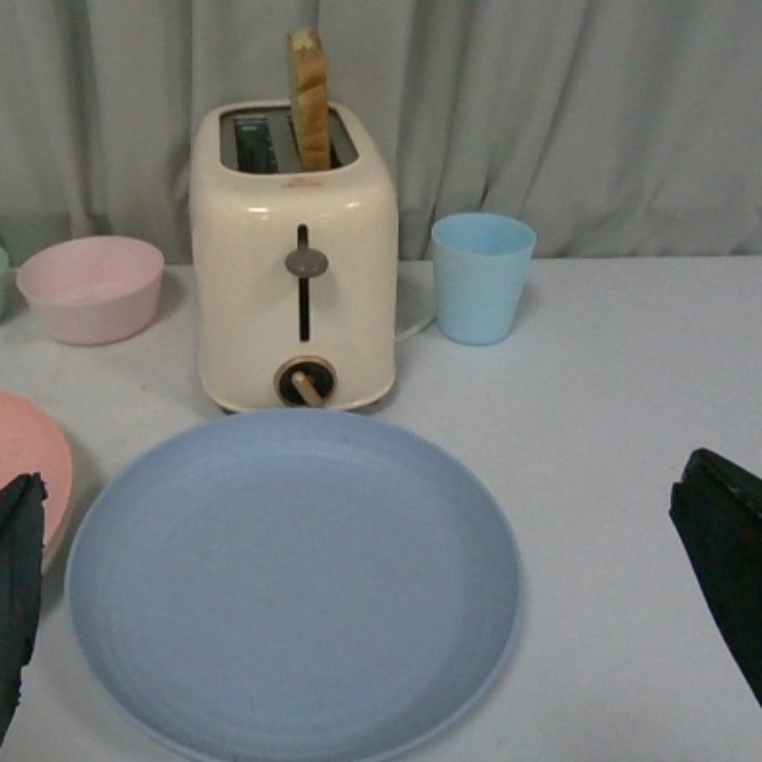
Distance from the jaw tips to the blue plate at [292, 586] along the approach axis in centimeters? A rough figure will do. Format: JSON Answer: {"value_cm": 20}
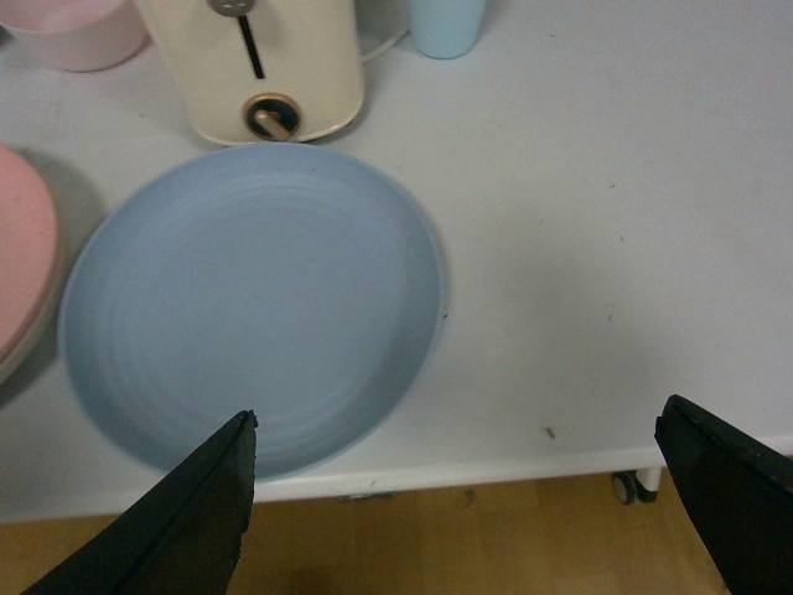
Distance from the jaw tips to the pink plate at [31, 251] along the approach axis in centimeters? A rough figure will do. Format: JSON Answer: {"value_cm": 20}
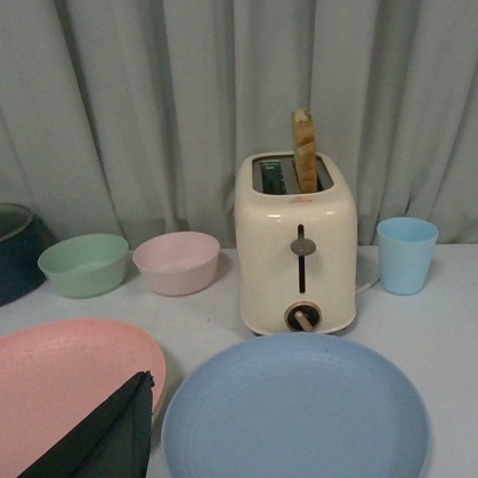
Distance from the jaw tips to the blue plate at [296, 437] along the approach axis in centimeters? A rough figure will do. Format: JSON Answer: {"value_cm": 20}
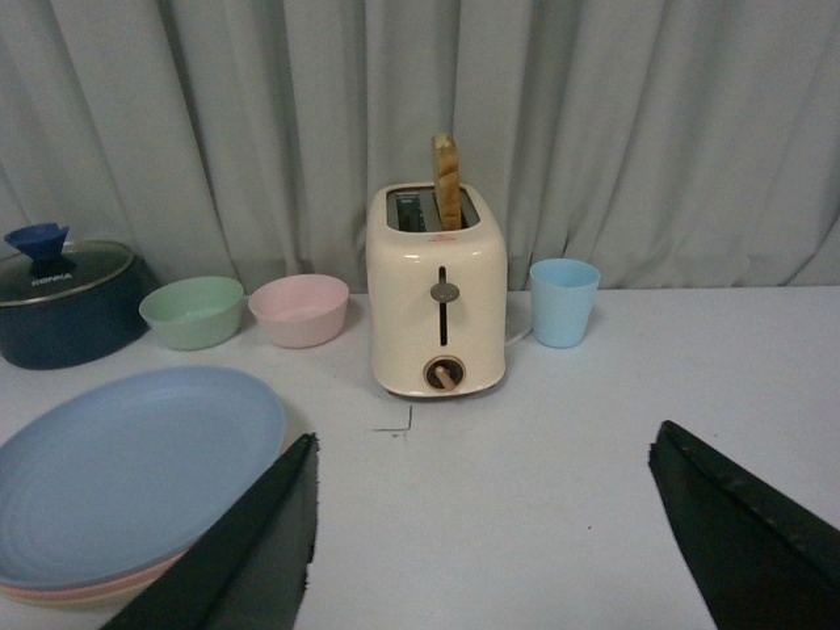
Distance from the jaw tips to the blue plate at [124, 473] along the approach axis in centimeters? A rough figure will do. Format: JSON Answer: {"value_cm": 24}
